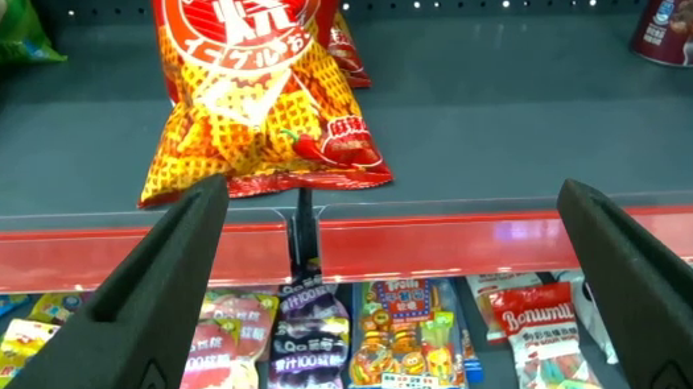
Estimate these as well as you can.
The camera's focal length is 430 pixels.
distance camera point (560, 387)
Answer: Approx. 55.5 cm.
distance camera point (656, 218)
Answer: Approx. 26.8 cm.
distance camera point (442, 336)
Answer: Approx. 60.3 cm.
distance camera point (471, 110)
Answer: Approx. 35.2 cm.
